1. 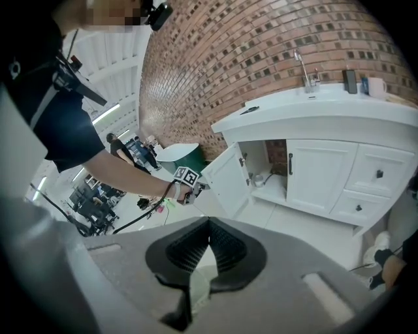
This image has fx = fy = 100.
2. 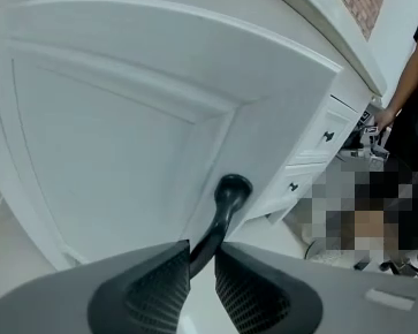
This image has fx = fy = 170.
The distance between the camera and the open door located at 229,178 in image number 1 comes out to 0.60 m.
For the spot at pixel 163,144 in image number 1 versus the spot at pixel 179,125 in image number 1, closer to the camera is the spot at pixel 179,125 in image number 1.
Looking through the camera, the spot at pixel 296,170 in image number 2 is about 0.55 m away.
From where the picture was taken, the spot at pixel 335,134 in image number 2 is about 0.51 m away.
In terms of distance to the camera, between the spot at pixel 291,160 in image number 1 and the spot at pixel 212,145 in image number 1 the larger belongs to the spot at pixel 212,145 in image number 1.
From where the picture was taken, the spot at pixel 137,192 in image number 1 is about 0.31 m away.
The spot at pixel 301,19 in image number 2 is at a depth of 0.21 m.
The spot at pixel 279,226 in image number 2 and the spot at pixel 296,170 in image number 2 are 0.48 m apart.
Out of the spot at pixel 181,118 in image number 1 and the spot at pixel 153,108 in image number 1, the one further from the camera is the spot at pixel 153,108 in image number 1.
